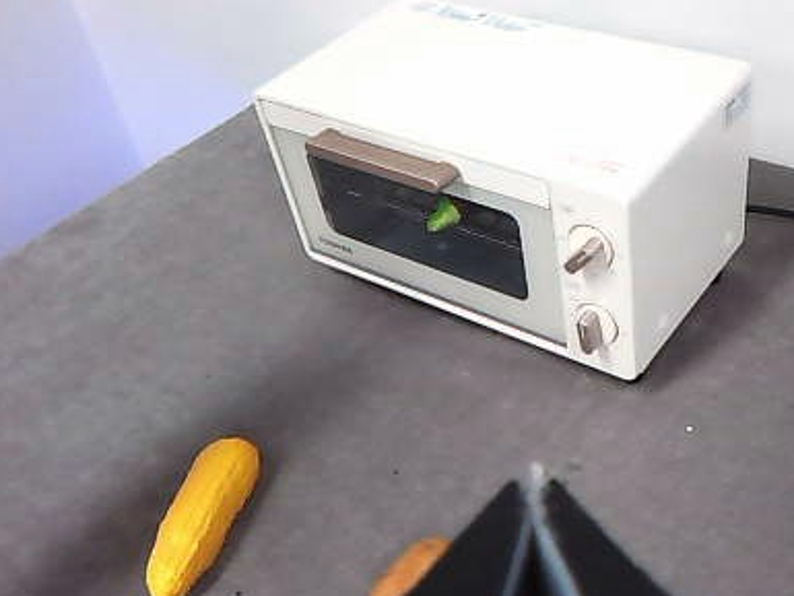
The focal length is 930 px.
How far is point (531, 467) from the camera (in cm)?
71.2
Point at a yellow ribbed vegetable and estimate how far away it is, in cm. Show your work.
Location: (215, 491)
Edge pixels: (172, 505), (225, 533)
Span in the image = sqrt((225 - 172)**2 + (533 - 505)**2) = 60 px
Actual span ~ 4.2 cm
Depth = focal length * actual span / span in the image = 930 * 4.2 / 60 = 65.1 cm
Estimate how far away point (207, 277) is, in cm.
92.0
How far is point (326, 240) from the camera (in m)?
0.862
